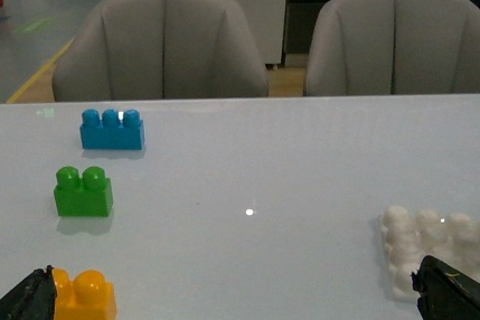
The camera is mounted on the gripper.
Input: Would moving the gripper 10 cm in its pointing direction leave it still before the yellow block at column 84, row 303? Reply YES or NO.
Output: YES
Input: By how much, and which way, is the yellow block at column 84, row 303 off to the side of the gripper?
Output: 9.2 cm to the left
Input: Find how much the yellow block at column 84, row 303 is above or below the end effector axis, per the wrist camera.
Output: 21.7 cm down
